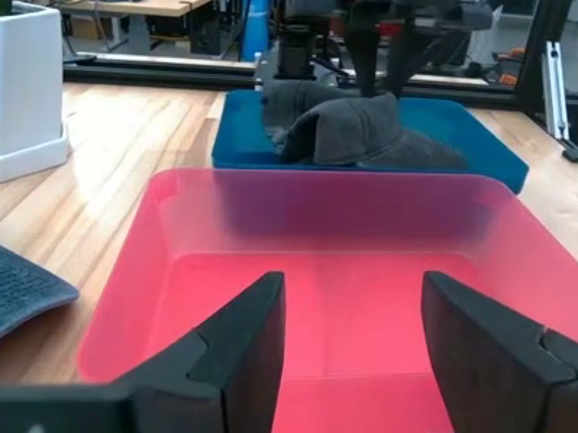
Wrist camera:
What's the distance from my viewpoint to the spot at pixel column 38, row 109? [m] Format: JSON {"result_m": 0.459}
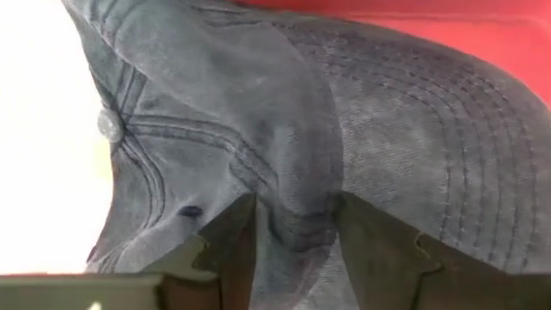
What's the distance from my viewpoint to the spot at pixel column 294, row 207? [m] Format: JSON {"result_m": 0.110}
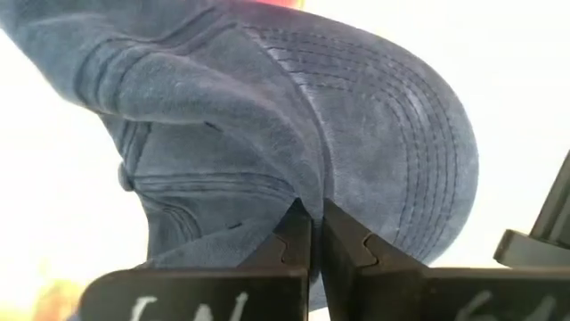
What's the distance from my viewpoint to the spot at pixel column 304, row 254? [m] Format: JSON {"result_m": 0.066}
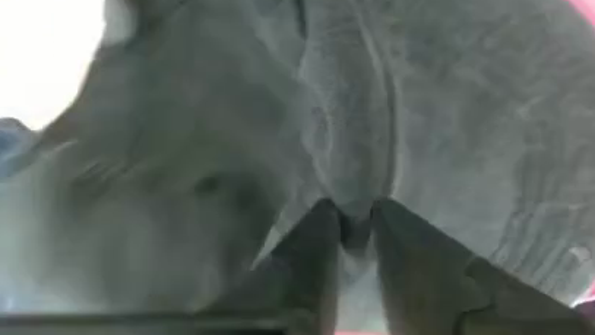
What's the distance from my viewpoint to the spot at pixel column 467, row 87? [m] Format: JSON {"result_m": 0.123}
